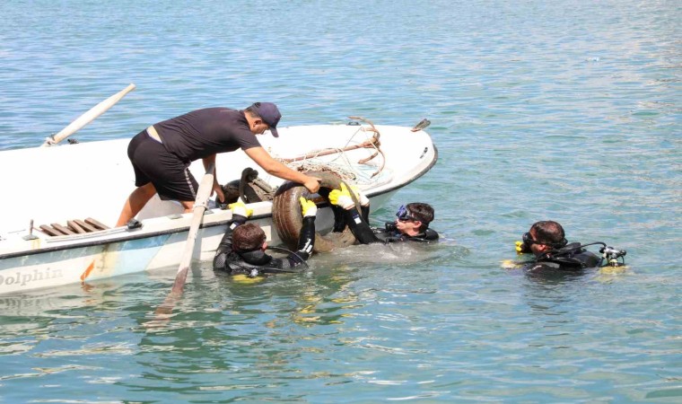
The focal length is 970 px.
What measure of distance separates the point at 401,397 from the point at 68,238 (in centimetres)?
353

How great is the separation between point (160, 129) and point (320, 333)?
2.78 m

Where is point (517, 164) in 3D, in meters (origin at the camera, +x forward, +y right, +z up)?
(13.89, 2.52, 0.53)

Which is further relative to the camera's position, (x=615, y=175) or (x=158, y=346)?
(x=615, y=175)

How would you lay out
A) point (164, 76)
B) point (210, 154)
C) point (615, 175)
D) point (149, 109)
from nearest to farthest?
point (210, 154)
point (615, 175)
point (149, 109)
point (164, 76)

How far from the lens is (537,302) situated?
8.43 meters

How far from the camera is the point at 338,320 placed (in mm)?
8242

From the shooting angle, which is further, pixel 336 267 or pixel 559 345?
pixel 336 267

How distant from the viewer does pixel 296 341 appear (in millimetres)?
7789

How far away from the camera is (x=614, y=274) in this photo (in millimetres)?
8969

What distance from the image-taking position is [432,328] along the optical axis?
8.02 metres

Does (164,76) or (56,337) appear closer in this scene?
(56,337)

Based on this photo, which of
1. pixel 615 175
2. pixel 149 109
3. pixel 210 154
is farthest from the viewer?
pixel 149 109

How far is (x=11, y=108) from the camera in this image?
18578 millimetres

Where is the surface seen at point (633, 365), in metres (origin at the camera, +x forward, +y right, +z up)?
(7.21, 2.17, -1.21)

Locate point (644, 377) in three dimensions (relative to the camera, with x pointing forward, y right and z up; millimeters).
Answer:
(7012, 2192, -1266)

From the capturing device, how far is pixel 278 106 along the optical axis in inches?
755

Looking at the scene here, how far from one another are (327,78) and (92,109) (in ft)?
36.8

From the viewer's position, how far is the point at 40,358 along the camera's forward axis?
747 cm

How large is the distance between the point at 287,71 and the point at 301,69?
409 mm

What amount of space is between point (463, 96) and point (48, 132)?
8.16 metres

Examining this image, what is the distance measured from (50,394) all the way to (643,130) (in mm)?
11664

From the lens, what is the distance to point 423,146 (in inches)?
455
